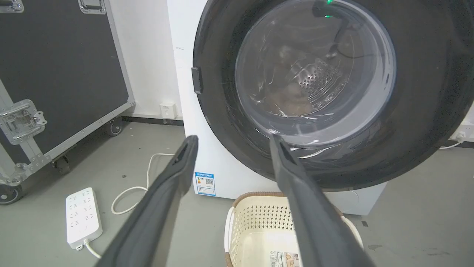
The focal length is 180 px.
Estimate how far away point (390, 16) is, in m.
0.318
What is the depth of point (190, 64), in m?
0.445
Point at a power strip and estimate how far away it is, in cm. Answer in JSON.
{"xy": [83, 219], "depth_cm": 60.4}
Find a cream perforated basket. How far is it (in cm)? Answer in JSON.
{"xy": [259, 234], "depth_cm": 57.9}
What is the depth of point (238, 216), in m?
0.532
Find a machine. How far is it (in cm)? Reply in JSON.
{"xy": [339, 74], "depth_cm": 43.2}
